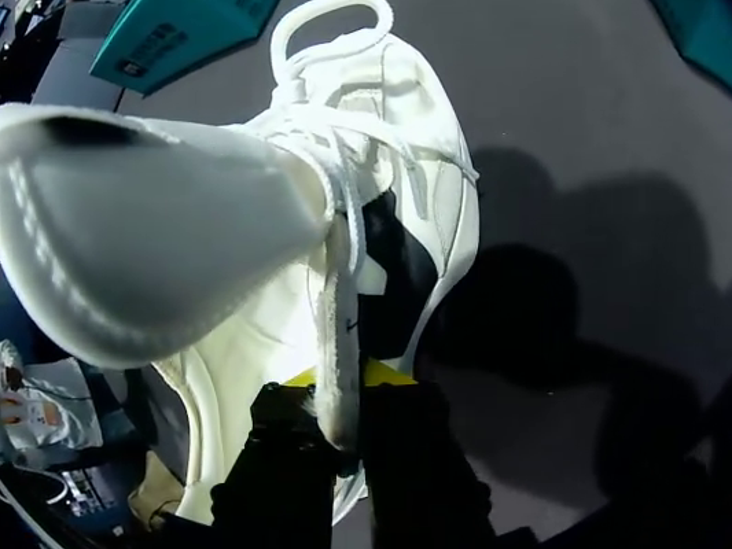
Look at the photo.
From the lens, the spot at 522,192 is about 13.6 cm away.
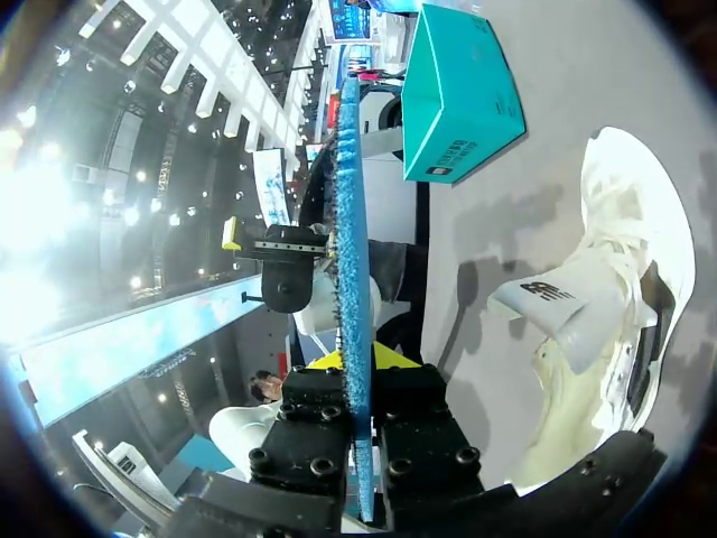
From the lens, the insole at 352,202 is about 6.5 cm away.
